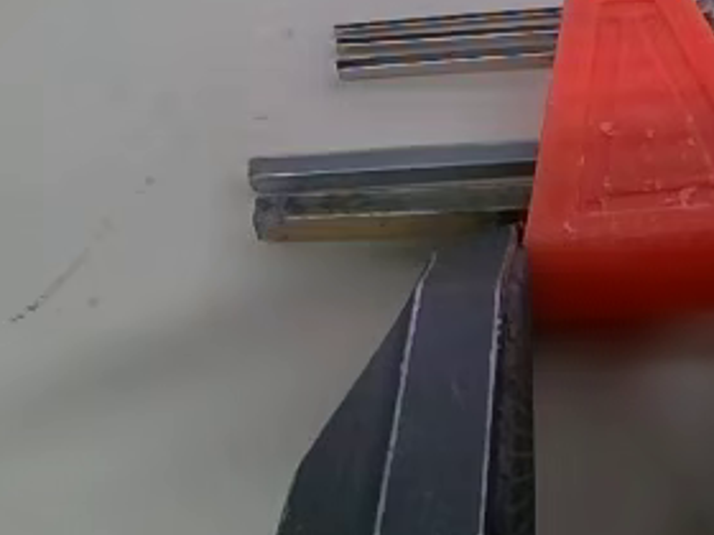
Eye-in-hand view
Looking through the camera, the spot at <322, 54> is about 13 centimeters away.
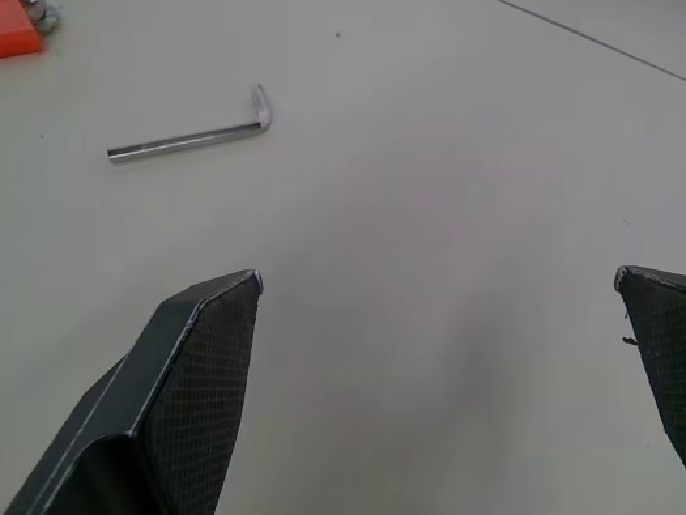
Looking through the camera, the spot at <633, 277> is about 9 centimeters away.
